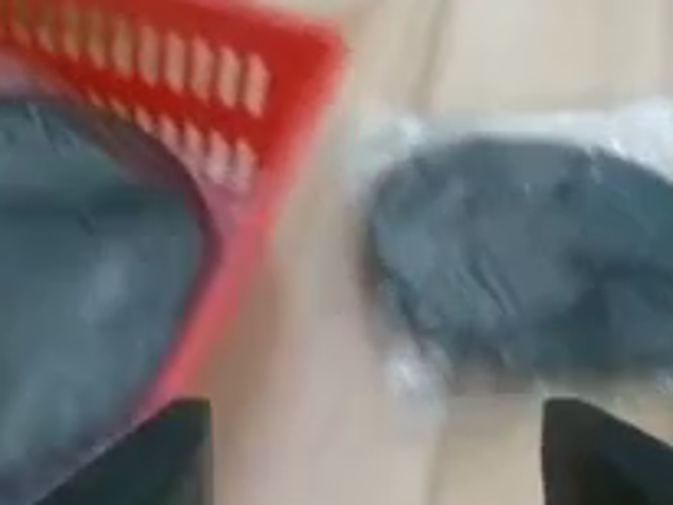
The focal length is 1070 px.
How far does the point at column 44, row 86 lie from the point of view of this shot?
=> About 258 mm
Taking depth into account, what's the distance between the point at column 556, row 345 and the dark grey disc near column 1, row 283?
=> About 132 mm
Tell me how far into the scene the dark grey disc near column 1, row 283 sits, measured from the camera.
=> About 223 mm
